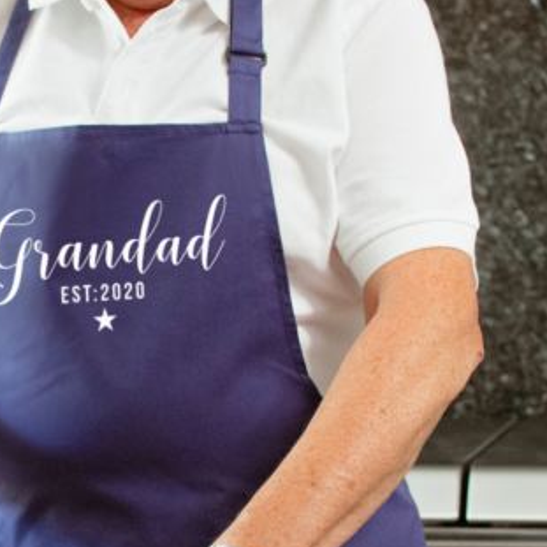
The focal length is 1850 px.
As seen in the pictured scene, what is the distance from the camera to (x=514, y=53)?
8.01ft

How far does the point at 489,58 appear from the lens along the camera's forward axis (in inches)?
96.3

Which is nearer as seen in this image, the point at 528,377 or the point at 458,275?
the point at 458,275

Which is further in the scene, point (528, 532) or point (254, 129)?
point (528, 532)

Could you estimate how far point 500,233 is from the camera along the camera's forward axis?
245 centimetres

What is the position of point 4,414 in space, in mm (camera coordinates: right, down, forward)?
(-199, 104, 1360)

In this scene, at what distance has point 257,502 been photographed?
115 cm

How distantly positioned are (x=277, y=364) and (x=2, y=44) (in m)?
0.33

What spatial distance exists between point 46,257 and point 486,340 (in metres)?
1.18

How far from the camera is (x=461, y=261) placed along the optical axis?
1306 mm

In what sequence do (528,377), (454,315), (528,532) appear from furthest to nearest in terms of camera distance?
1. (528,377)
2. (528,532)
3. (454,315)

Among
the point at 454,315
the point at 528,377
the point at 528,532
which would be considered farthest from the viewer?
the point at 528,377

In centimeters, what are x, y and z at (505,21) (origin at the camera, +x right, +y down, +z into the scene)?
(30, -33, 244)

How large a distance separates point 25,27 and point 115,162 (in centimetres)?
15

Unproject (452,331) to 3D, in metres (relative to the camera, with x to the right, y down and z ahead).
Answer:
(0.12, 0.04, 1.28)

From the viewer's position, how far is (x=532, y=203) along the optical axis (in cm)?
244

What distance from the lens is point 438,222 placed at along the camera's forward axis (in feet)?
4.27

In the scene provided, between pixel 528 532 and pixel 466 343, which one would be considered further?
pixel 528 532

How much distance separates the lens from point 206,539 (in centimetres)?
134

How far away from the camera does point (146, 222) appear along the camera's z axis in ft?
4.42

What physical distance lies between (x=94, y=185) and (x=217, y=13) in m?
0.16

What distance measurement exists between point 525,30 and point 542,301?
0.36 meters

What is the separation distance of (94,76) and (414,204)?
0.27m
